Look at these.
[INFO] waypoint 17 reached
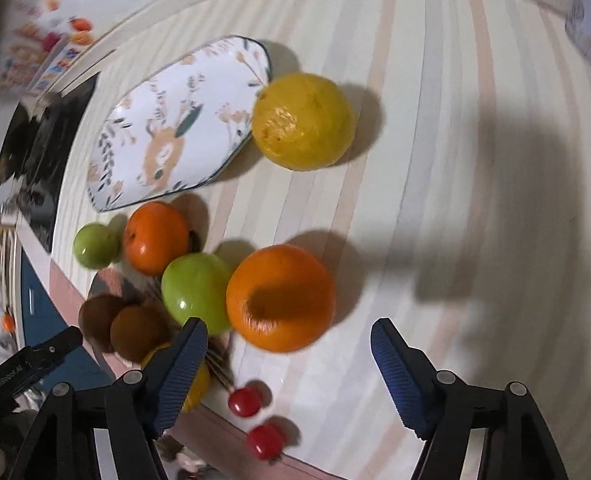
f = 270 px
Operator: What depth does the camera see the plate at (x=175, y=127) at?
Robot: 23.9 cm
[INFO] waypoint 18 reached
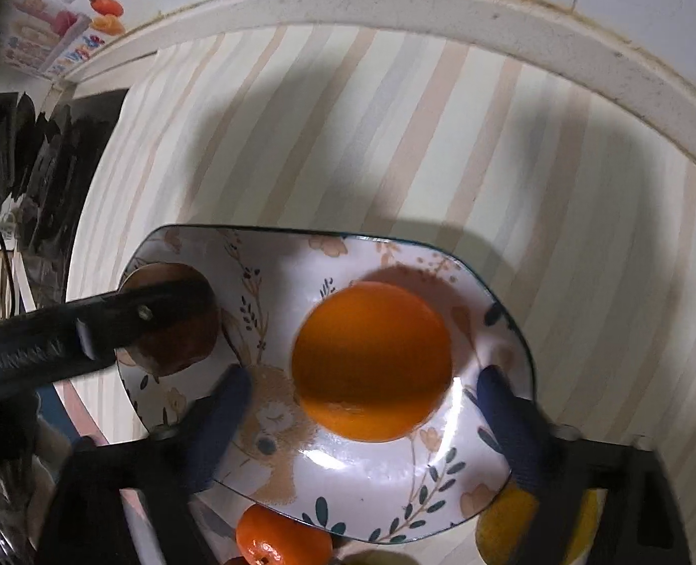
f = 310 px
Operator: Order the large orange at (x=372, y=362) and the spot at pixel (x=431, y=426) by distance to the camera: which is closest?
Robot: The large orange at (x=372, y=362)
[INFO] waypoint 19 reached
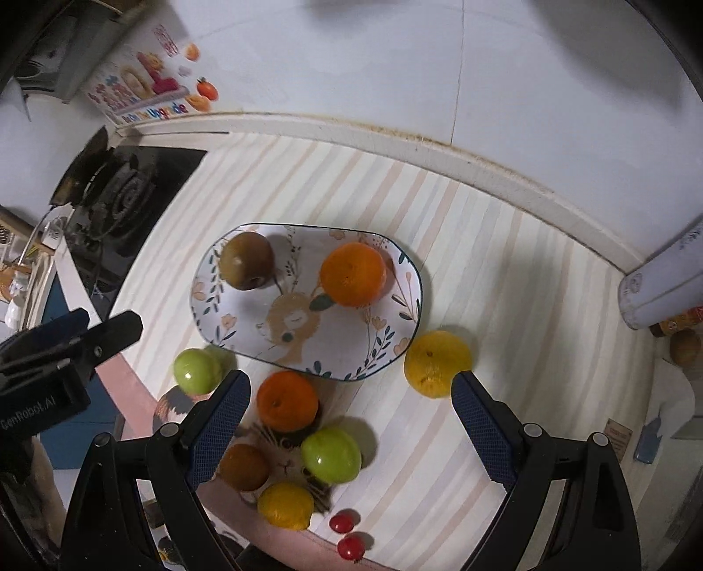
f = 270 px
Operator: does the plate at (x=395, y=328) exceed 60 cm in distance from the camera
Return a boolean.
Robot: False
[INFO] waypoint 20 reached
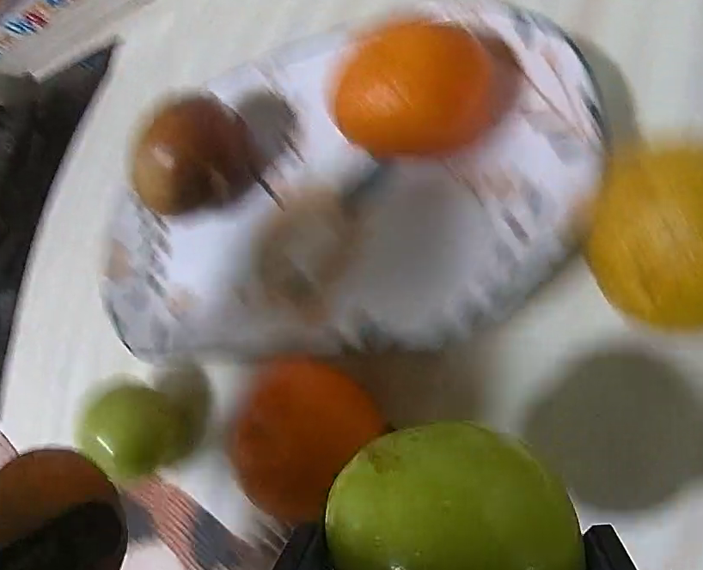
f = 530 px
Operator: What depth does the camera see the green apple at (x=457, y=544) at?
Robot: 8.8 cm
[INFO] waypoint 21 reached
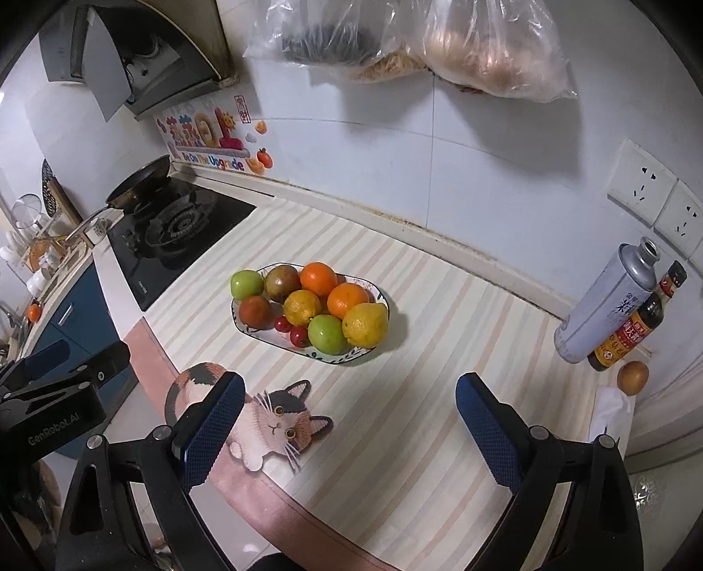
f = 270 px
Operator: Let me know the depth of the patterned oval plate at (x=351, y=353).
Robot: 39.5 cm
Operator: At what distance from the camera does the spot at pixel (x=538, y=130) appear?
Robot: 24.3 cm
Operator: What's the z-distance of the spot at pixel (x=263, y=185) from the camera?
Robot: 71.2 cm
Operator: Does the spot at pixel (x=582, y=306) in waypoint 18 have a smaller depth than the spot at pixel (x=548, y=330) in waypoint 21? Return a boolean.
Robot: True
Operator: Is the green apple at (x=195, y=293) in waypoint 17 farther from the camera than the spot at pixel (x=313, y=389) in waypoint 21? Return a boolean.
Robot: False
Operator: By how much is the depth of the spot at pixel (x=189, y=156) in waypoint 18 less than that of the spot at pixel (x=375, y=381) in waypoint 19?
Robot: 6.1 cm
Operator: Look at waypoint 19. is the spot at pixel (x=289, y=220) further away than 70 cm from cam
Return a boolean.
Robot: False
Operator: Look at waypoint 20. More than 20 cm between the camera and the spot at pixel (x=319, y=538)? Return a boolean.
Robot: False
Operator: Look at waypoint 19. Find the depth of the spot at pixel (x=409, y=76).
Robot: 21.7 cm
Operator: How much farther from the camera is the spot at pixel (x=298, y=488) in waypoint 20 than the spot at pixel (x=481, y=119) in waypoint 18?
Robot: 3.0 cm
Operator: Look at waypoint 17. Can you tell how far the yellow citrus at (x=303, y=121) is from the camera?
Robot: 13.1 cm
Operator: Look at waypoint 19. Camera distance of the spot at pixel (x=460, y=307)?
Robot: 27.9 cm
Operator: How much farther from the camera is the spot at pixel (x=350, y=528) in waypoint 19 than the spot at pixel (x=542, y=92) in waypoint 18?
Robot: 8.4 cm
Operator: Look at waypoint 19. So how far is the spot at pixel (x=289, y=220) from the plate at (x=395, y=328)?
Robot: 20.1 cm
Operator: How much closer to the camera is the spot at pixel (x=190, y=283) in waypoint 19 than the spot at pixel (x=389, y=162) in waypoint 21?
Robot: 9.2 cm
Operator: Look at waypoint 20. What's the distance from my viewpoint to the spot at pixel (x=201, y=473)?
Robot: 25.9 cm
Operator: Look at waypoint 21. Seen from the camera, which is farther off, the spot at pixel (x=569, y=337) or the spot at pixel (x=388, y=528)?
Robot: The spot at pixel (x=569, y=337)
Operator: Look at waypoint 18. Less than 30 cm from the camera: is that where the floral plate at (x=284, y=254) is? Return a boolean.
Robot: True
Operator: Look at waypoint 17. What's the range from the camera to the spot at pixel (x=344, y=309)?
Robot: 16.9 cm
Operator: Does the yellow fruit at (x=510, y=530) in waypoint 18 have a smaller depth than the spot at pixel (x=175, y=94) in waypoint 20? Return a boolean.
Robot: True
